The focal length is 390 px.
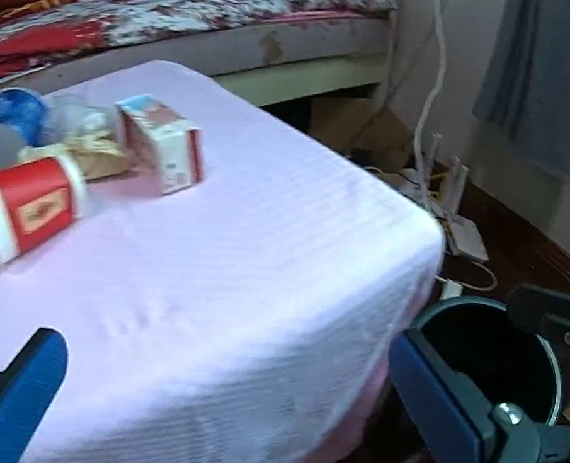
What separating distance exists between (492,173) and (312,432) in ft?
2.895

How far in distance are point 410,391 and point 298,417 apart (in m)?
0.248

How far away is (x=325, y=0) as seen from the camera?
2.713 feet

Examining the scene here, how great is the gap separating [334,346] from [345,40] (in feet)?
2.874

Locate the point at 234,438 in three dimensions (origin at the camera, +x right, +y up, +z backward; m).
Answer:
(-0.033, -0.156, -0.260)

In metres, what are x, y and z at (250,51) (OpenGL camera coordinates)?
(-0.063, 0.384, -0.761)

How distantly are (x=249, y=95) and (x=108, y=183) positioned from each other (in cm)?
59.4

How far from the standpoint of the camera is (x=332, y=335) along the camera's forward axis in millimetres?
245

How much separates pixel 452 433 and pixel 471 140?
106.9cm

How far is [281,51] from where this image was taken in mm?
809

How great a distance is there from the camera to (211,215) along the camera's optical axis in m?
0.280

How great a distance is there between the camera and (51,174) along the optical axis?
0.231 m

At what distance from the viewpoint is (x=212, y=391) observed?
0.649ft

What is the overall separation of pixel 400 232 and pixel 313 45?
0.734 metres

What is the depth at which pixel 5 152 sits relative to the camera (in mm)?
299

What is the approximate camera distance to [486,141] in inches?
37.01

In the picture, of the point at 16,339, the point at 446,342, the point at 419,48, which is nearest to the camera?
the point at 16,339

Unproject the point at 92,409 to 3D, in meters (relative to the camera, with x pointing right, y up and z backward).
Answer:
(-0.095, -0.093, -0.165)

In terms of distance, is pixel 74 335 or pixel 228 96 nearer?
pixel 74 335

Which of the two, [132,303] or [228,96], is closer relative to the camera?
[132,303]

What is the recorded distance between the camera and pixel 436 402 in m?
0.086

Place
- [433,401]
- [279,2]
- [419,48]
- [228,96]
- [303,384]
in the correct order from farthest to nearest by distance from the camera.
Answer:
[419,48]
[279,2]
[228,96]
[303,384]
[433,401]

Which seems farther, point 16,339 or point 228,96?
point 228,96
